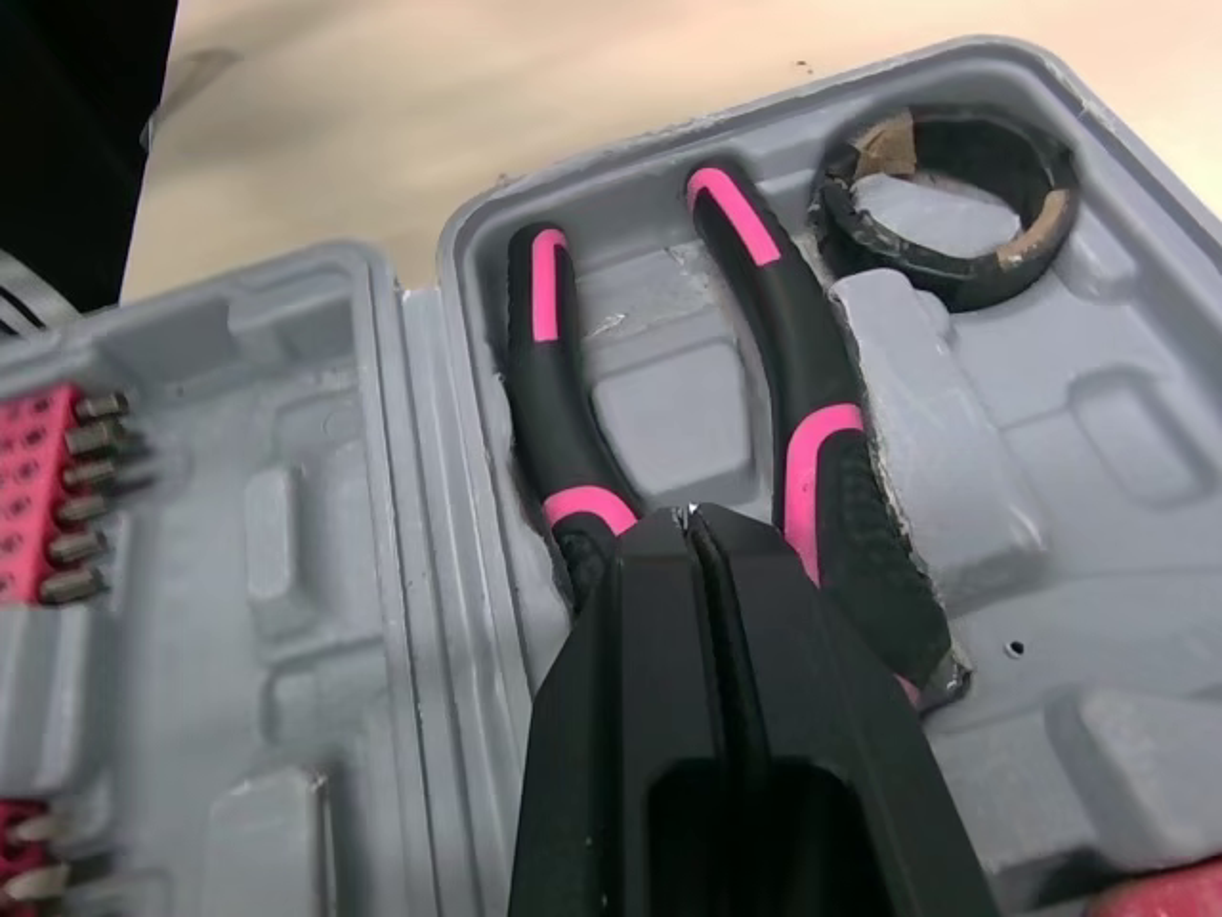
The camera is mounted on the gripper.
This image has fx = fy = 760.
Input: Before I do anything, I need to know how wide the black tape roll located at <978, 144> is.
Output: 44 millimeters
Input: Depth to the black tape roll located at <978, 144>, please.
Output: 143 millimeters
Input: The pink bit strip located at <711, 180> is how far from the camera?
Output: 139 millimeters
